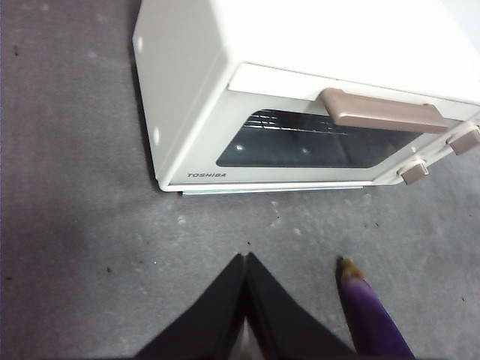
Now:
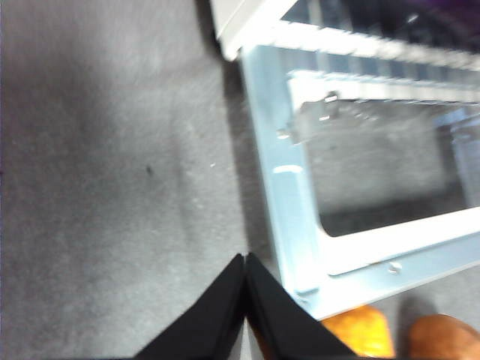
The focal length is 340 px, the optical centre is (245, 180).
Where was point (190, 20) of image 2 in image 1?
[141, 169]
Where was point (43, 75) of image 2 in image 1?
[42, 214]
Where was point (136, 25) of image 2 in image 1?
[105, 176]
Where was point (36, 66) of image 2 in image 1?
[38, 208]
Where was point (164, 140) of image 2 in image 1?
[120, 248]
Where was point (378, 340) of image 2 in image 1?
out of view
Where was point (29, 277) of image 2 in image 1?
[23, 346]
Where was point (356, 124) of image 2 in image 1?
[267, 225]
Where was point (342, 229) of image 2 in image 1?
hidden
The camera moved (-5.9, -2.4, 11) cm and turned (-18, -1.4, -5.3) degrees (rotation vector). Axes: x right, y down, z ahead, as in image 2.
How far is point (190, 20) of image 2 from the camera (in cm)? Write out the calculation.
Match in image 1: (141, 169)
Lens distortion: small
With the camera's turn undone = (141, 169) rotated by (18, 1.4, 5.3) degrees = (150, 48)
Parallax in x = 150 - 190 = -40 px
Pixels from centre = 150 - 245 = -95 px
Depth = (focal length · move right - pixels from centre · move ahead) / parallax = (340 · (-5.9) - (-95) · 11) / (-40) = (-2006 - (-1045)) / (-40) = -961 / (-40) = 24.0 cm
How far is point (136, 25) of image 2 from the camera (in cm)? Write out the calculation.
Match in image 1: (105, 176)
Lens distortion: small
With the camera's turn undone = (105, 176) rotated by (18, 1.4, 5.3) degrees = (113, 52)
Parallax in y = 52 - 25 = 27 px
Pixels from centre = 52 - 180 = -128 px
Depth = (focal length · move down - pixels from centre · move ahead) / parallax = (340 · (-2.4) - (-128) · 11) / 27 = (-816 - (-1408)) / 27 = 592 / 27 = 21.9 cm
